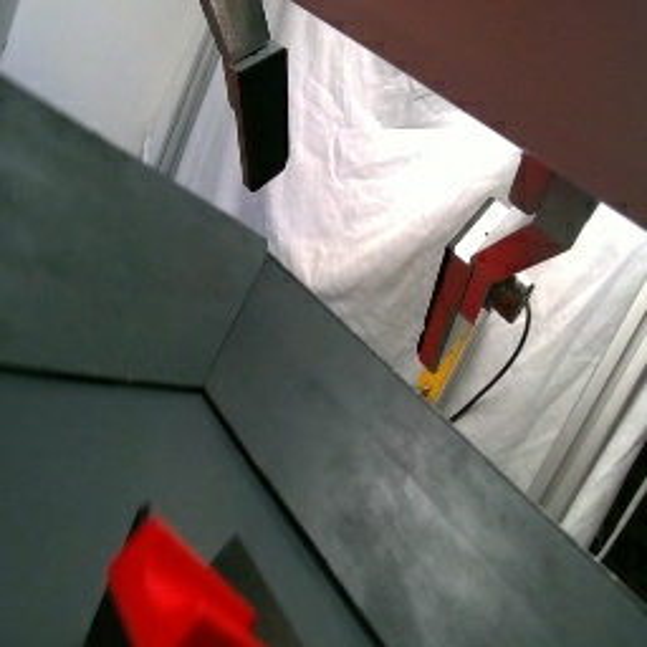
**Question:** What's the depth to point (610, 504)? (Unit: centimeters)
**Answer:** 44.6 cm

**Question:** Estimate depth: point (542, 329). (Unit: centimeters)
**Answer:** 53.4 cm

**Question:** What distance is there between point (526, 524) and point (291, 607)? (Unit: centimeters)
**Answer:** 25.8 cm

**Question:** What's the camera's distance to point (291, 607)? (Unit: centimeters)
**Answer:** 34.0 cm

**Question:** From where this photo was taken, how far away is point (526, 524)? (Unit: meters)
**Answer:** 0.416 m

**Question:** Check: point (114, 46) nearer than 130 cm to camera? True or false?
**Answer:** True

